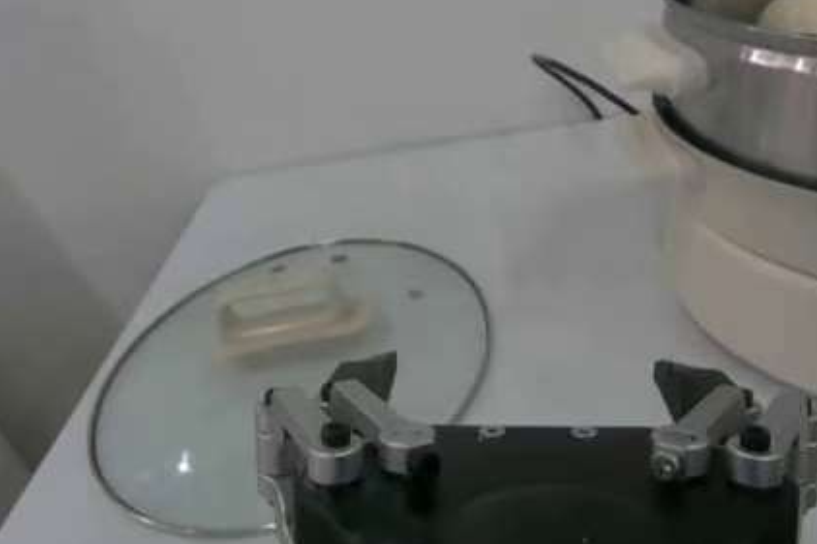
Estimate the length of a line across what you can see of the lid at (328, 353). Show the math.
Real size ≈ 27.9 cm
Edges: (103, 489), (464, 271)
Size in the image = √((464 − 103)² + (489 − 271)²) = 422 px
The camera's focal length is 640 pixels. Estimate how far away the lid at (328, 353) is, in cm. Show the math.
Depth = focal length × real size / size in the image = 640 × 27.9 / 422 = 42.3 cm
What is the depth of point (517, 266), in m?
0.528
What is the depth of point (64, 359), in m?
0.879
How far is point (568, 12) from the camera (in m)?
0.679
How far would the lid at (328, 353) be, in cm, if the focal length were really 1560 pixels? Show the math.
Depth = focal length × real size / size in the image = 1560 × 27.9 / 422 = 103.1 cm
